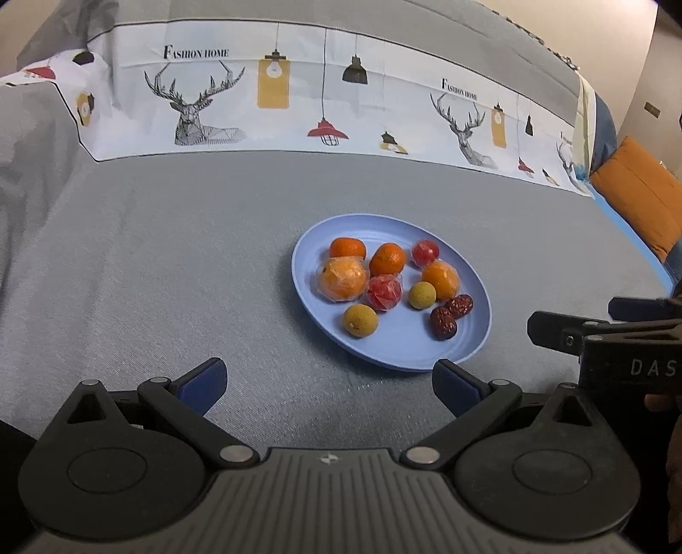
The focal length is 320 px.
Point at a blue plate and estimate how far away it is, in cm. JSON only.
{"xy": [477, 341], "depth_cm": 26.2}
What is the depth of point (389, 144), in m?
0.59
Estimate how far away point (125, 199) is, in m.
0.32
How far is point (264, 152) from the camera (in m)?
0.47
